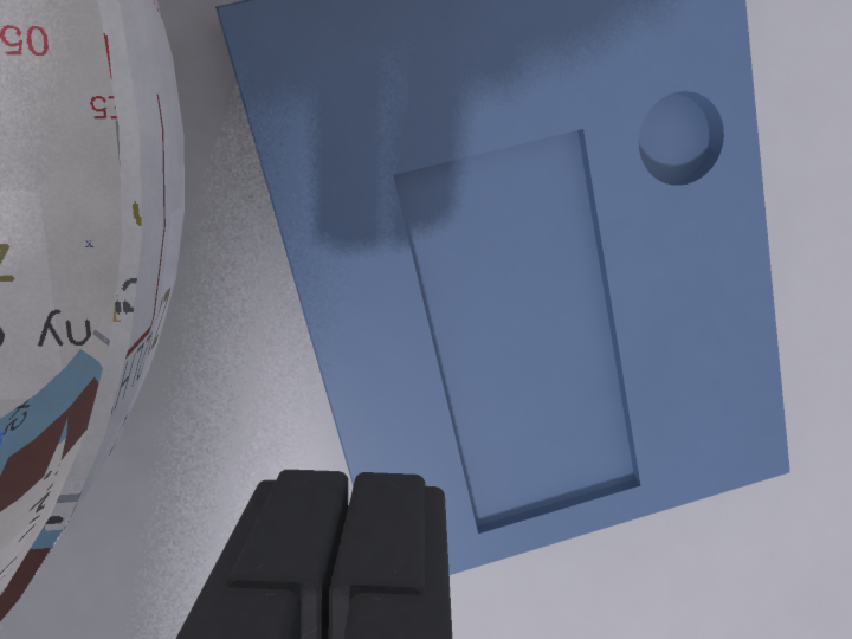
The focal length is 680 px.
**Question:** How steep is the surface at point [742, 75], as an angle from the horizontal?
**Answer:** 0 degrees

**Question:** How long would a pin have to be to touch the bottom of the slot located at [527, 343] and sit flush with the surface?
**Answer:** 4 mm

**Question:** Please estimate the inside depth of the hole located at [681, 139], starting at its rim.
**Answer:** 7 mm

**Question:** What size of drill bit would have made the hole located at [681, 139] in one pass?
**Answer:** 22 mm

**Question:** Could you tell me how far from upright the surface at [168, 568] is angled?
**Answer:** 90 degrees

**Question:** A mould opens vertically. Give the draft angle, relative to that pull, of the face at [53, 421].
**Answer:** 21 degrees

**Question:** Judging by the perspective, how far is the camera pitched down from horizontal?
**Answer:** 74 degrees

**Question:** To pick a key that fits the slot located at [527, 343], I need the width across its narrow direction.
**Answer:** 47 mm

